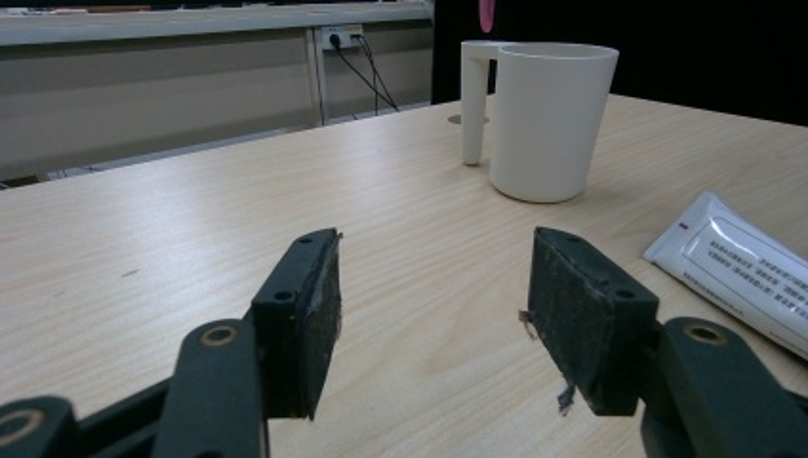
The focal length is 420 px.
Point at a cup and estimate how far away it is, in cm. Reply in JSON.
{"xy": [547, 119], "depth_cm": 25.9}
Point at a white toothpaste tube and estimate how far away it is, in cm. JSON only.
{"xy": [744, 268], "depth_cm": 17.9}
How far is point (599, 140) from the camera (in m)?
0.408
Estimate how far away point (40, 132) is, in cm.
114.0
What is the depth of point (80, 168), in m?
1.228
